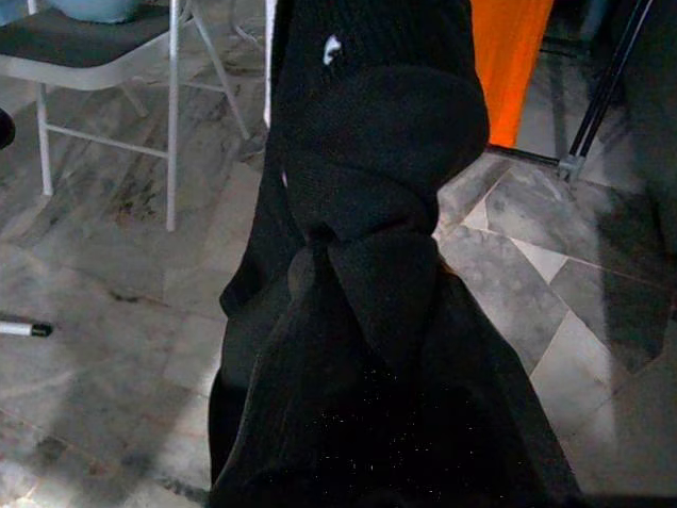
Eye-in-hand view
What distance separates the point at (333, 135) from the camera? 75 millimetres.
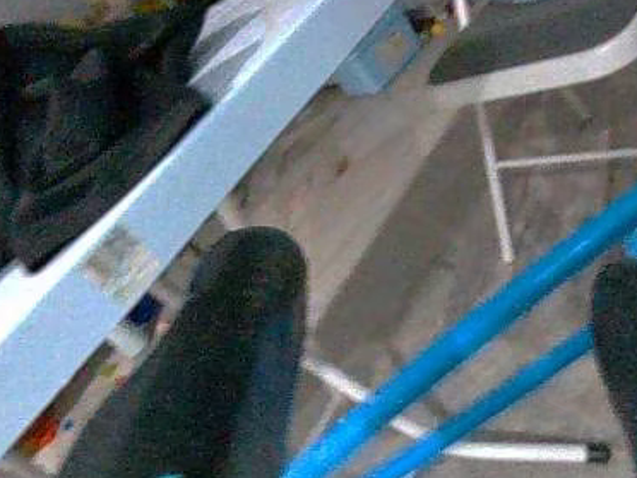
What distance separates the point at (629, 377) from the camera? 84 millimetres.
